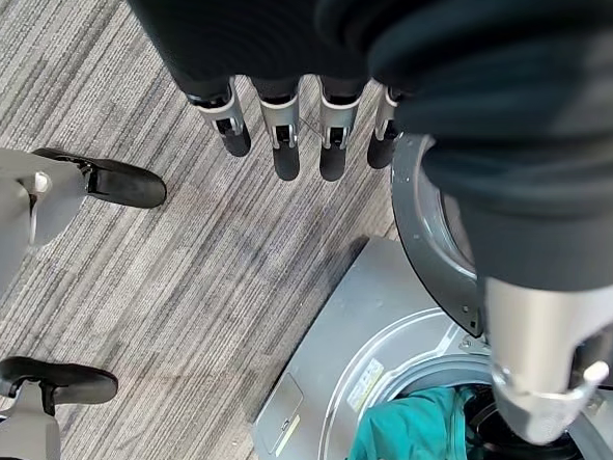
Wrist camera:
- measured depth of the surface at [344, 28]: 6.3 centimetres
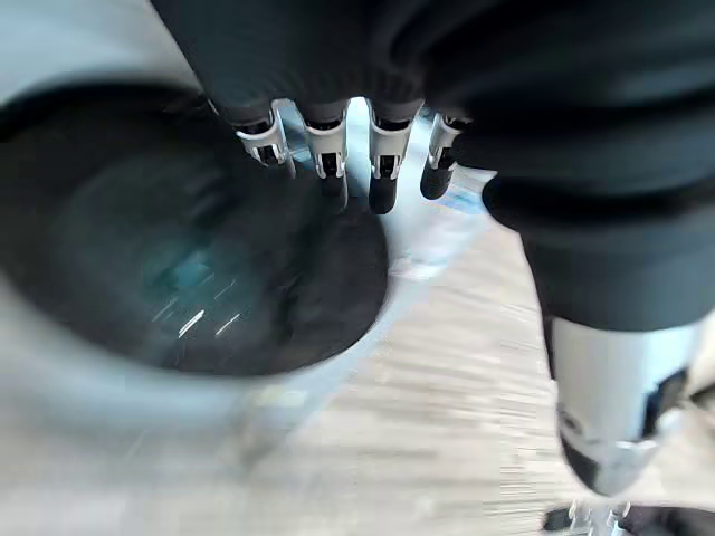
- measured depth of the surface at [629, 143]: 5.6 centimetres
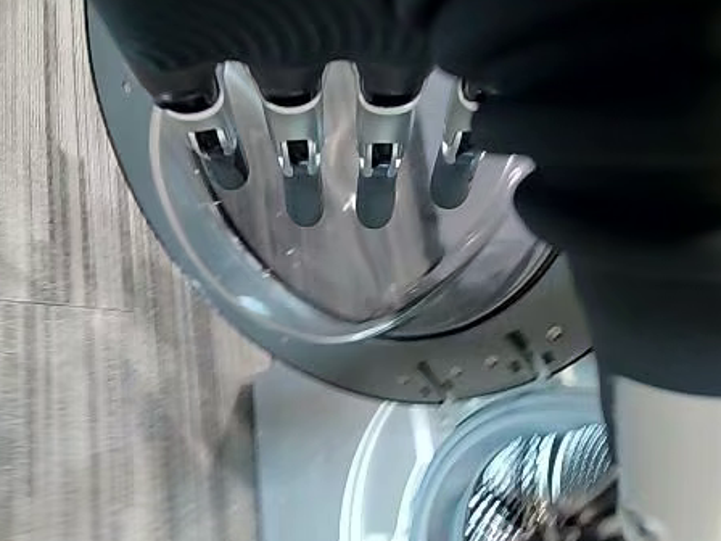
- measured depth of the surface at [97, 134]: 68.4 centimetres
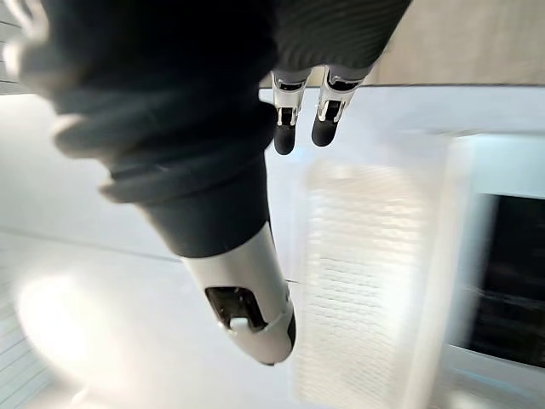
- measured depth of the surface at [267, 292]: 9.9 centimetres
